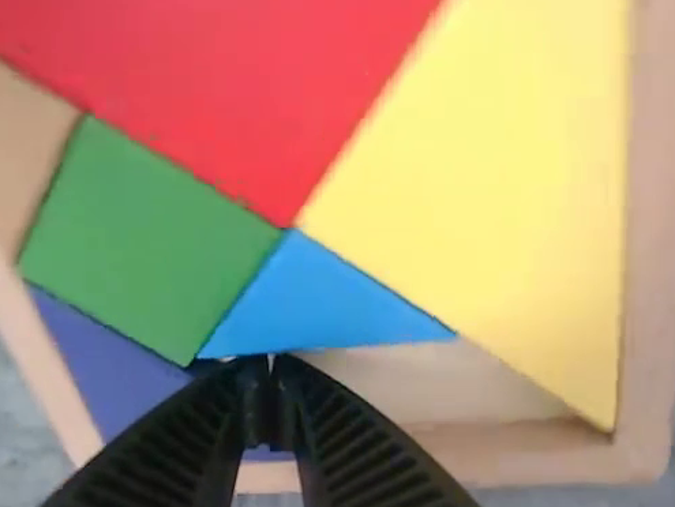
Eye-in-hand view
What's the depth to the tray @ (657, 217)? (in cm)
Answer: 11.2 centimetres
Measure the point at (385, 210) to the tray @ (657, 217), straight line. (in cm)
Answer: 4.7 centimetres
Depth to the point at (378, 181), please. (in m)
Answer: 0.111 metres
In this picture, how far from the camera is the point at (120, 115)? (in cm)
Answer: 10.6 centimetres
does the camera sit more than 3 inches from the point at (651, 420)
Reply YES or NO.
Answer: YES
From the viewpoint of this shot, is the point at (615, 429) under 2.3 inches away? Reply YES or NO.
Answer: NO
